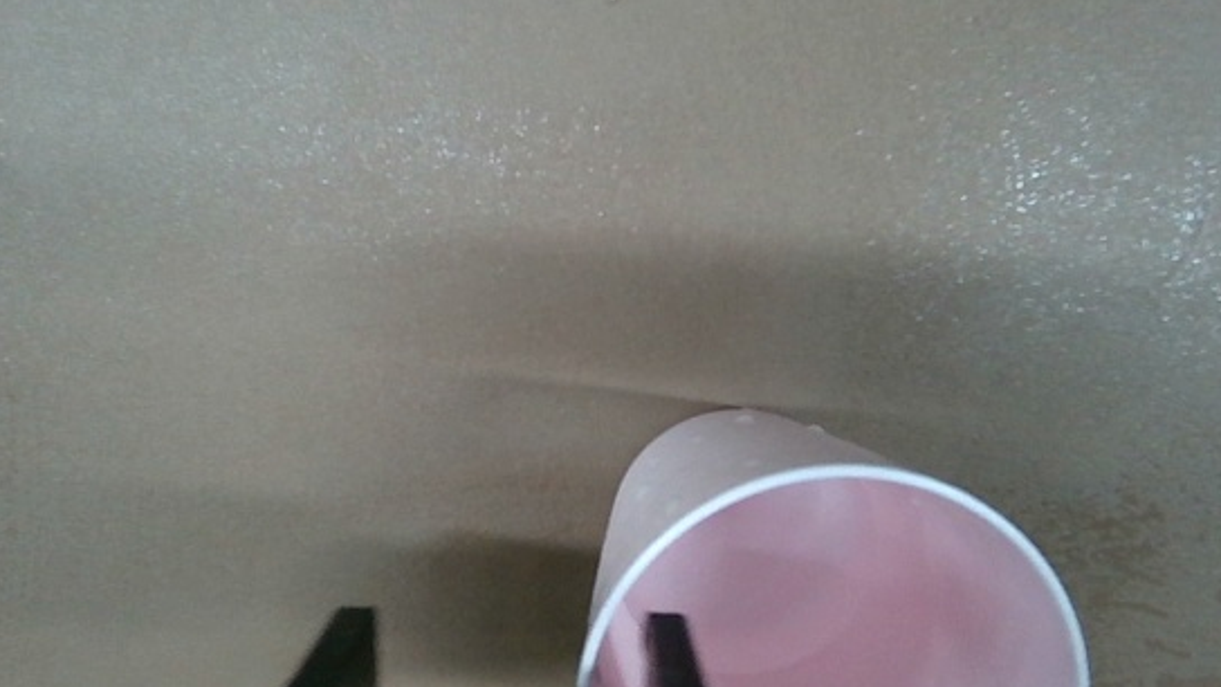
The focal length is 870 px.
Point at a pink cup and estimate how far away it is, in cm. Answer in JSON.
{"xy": [863, 602], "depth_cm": 18.9}
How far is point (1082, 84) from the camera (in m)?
0.192
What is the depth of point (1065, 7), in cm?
18.9
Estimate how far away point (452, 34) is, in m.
0.190
